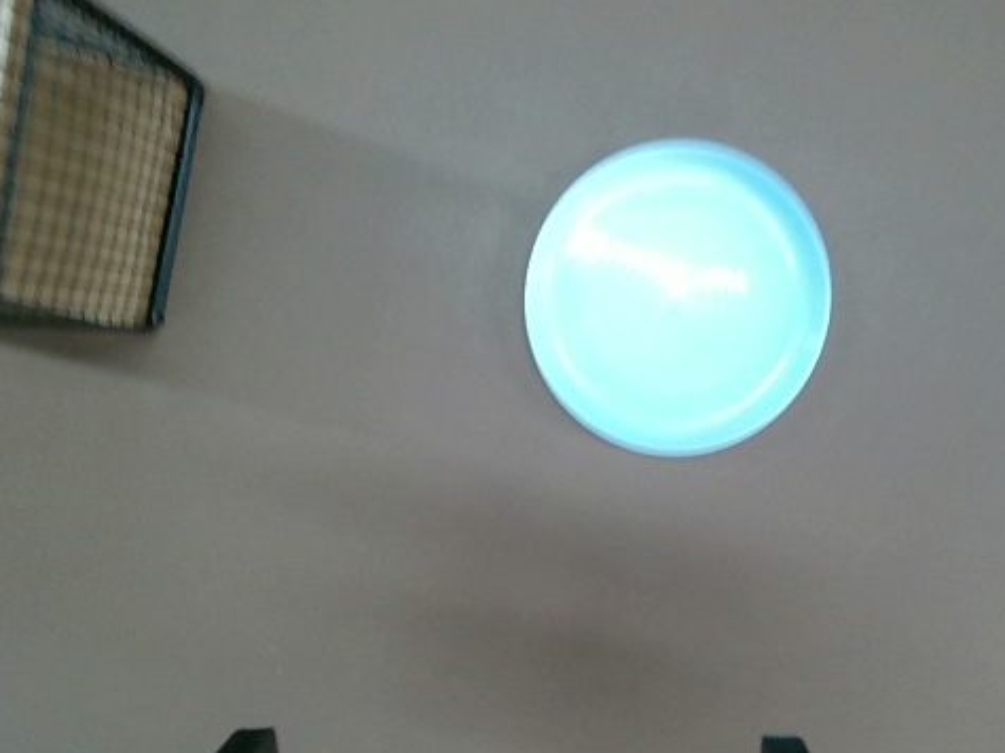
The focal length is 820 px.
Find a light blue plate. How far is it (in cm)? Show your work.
Location: (675, 297)
Opposite edges: (678, 140), (678, 455)
Size in the image = 455 − 140 = 315 px
Physical size ≈ 18.9 cm
Distance = focal length × physical size / size in the image = 820 × 18.9 / 315 = 49.2 cm
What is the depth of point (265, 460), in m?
0.53
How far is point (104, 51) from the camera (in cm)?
41.1
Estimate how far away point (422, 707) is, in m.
0.55
